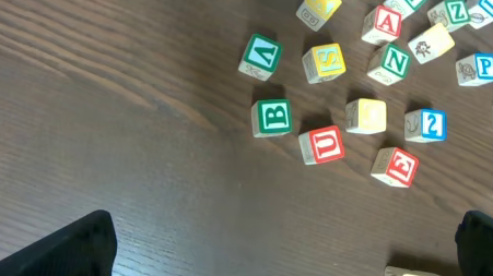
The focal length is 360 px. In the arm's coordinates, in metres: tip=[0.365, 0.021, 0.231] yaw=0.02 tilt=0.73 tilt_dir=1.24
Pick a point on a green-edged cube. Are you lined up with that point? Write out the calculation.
Green-edged cube: pixel (272, 118)
Where the gripper would land, going straight down: (203, 200)
Offset right in the image ≈ 0.053 m
Offset up in the image ≈ 0.072 m
Image right, in the arm's axes = (cos(yaw), sin(yaw)) = (cos(0.02), sin(0.02)) = (1.000, 0.020)
Image up, in the arm's axes = (-sin(yaw), cos(yaw)) = (-0.020, 1.000)
Move = offset right * image right + offset up * image up = 0.053 * (1.000, 0.020) + 0.072 * (-0.020, 1.000) = (0.052, 0.073) m
Target = tip + move = (0.365, 0.021) + (0.052, 0.073) = (0.417, 0.094) m
Distance to move = sqrt(0.052^2 + 0.073^2) = 0.090 m
Lined up (within 0.02 m)? 0.090 >= 0.02, so no
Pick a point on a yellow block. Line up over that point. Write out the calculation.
Yellow block: pixel (323, 1)
Where the gripper would land, going straight down: (203, 200)
Offset right in the image ≈ 0.103 m
Offset up in the image ≈ 0.194 m
Image right, in the arm's axes = (cos(yaw), sin(yaw)) = (cos(0.02), sin(0.02)) = (1.000, 0.020)
Image up, in the arm's axes = (-sin(yaw), cos(yaw)) = (-0.020, 1.000)
Move = offset right * image right + offset up * image up = 0.103 * (1.000, 0.020) + 0.194 * (-0.020, 1.000) = (0.099, 0.196) m
Target = tip + move = (0.365, 0.021) + (0.099, 0.196) = (0.464, 0.217) m
Distance to move = sqrt(0.099^2 + 0.196^2) = 0.220 m
Lined up before moving (within 0.02 m)? 0.220 >= 0.02, so no
